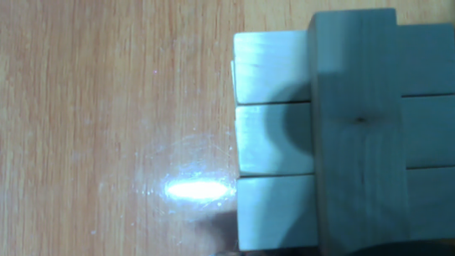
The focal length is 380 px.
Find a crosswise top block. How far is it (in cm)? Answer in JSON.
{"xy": [353, 36], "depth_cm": 11.9}
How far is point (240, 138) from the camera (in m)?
0.13
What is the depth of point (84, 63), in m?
0.24
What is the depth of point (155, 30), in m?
0.24
